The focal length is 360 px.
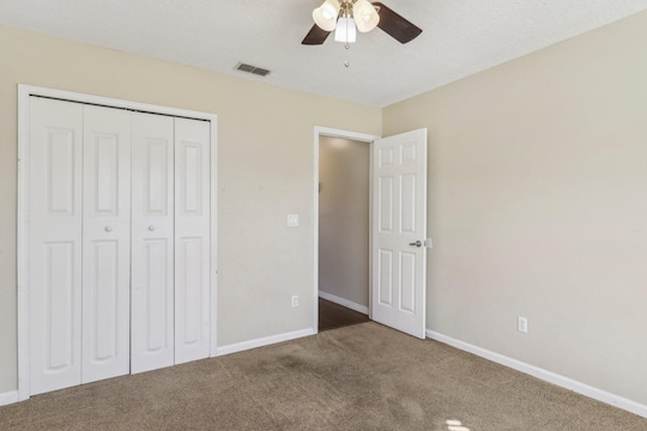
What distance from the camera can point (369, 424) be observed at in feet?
6.98

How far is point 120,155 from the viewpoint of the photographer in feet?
9.17

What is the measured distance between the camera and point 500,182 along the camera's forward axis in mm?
2949

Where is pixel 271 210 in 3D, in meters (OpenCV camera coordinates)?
(-0.49, -0.05, 3.49)

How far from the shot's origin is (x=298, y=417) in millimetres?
2227

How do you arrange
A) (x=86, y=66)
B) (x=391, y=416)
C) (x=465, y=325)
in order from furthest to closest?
1. (x=465, y=325)
2. (x=86, y=66)
3. (x=391, y=416)

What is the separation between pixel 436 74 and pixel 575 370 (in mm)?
2553

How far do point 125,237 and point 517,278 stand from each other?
304cm

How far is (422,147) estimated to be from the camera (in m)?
3.45

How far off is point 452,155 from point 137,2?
267 centimetres

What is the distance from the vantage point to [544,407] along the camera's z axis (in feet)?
7.41

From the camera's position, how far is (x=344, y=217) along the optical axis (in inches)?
189

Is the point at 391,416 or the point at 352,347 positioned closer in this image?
the point at 391,416

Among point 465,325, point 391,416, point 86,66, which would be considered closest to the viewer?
point 391,416

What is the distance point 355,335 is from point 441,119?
2.29 m

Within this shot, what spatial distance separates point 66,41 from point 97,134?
2.18ft

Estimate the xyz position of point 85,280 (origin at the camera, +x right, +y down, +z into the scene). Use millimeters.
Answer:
(-1692, 466, 2690)

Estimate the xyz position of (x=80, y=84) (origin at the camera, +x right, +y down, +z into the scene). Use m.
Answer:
(-1.72, -0.94, 2.68)

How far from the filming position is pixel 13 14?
2346 mm

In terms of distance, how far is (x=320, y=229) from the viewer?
527 centimetres

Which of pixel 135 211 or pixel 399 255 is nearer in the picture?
pixel 135 211

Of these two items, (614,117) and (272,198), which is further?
(272,198)

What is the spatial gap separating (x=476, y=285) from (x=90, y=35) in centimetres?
351
